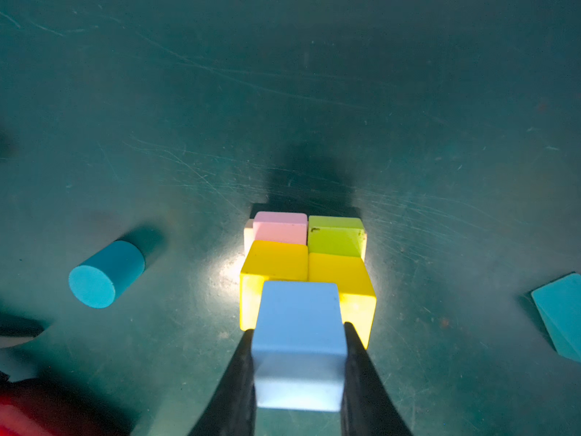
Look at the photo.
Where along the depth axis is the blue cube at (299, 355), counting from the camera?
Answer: 7.6 centimetres
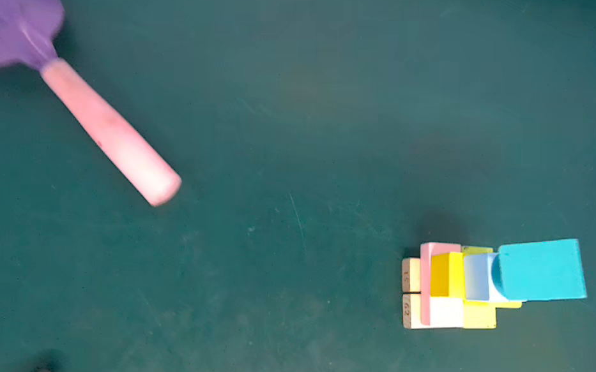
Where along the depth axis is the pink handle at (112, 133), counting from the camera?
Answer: 29.0 centimetres
